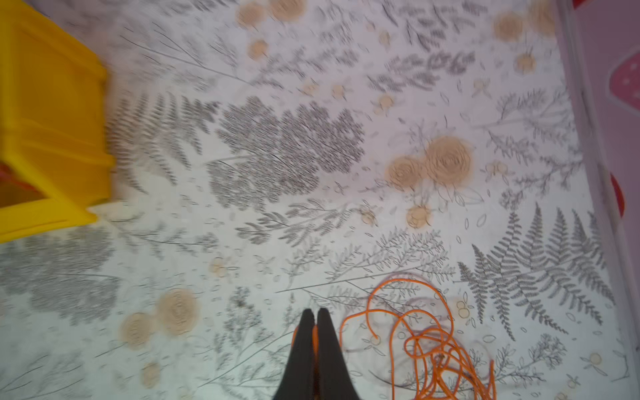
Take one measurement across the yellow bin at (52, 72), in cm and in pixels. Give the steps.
Real size ≈ 16.0 cm
Edges: (56, 25), (56, 228)
Size in the image = 228 - 25 = 203 px
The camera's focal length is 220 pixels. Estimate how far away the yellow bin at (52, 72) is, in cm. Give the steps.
Distance = focal length × real size / size in the image = 220 × 16.0 / 203 = 17.3 cm
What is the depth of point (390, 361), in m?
0.191
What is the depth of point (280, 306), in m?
0.201
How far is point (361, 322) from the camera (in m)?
0.196
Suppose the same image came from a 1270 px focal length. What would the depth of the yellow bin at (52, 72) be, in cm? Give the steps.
Distance = focal length × real size / size in the image = 1270 × 16.0 / 203 = 100.1 cm
